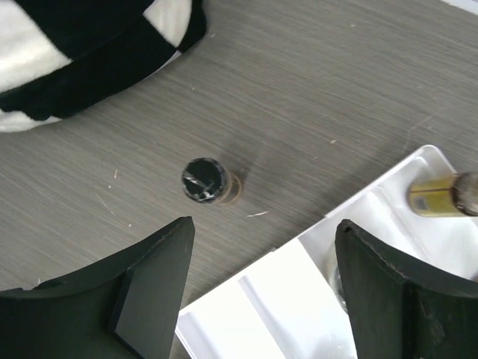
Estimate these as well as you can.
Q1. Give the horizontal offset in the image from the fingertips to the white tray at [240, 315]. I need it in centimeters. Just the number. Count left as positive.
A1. 2.9

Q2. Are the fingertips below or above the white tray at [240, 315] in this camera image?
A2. above

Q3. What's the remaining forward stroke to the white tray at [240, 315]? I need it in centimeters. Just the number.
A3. 4.1

